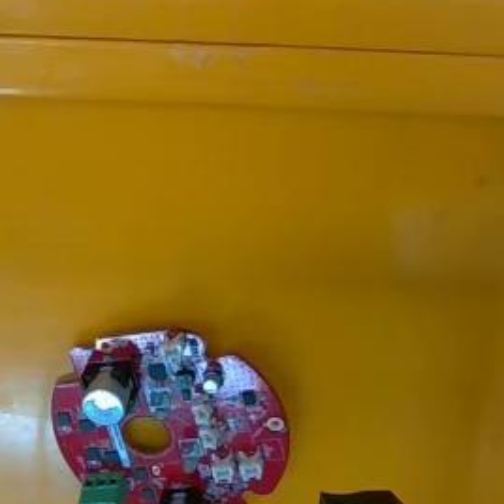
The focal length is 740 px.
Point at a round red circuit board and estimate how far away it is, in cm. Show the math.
Location: (170, 439)
Endpoints: (72, 378), (275, 488)
Size in pixels = √((275 - 72)² + (488 - 378)²) = 231 px
Actual size ≈ 8.9 cm
Depth = focal length × actual size / size in pixels = 740 × 8.9 / 231 = 28.5 cm
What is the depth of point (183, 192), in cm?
26.1
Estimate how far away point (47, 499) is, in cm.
30.7
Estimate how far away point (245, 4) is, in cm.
17.6
